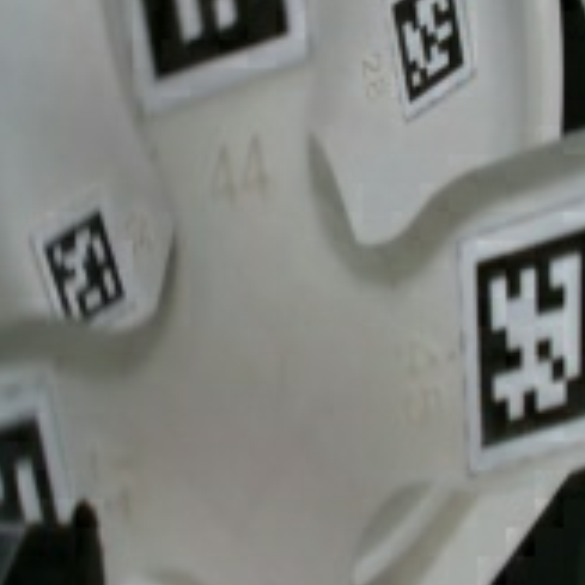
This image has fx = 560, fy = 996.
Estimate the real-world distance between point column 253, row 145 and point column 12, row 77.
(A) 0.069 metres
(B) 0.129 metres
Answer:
(B)
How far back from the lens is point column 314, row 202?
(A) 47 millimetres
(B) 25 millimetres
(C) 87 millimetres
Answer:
(C)
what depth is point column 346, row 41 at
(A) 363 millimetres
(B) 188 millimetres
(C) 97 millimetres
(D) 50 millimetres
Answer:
(B)
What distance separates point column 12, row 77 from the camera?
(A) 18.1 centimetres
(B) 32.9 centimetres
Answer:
(A)
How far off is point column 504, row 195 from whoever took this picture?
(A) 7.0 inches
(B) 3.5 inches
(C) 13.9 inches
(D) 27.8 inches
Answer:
(B)
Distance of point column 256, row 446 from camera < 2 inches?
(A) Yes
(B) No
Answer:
(B)
